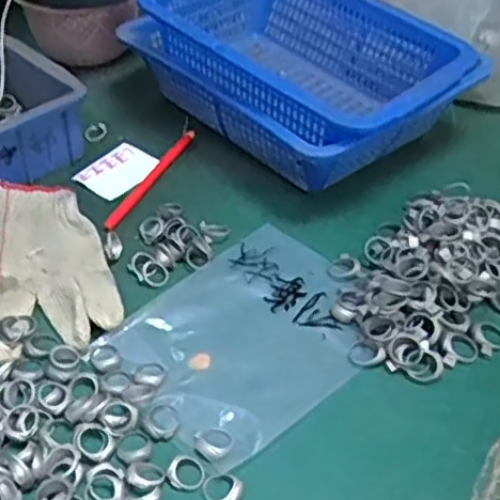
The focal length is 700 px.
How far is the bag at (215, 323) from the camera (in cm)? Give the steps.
Opposite edges: (156, 399), (329, 268)
Physical size ≈ 15.6 cm
Size in the image = √((329 − 156)² + (399 − 268)²) = 217 px
Depth = focal length × physical size ÷ size in the image = 700 × 15.6 ÷ 217 = 50.3 cm
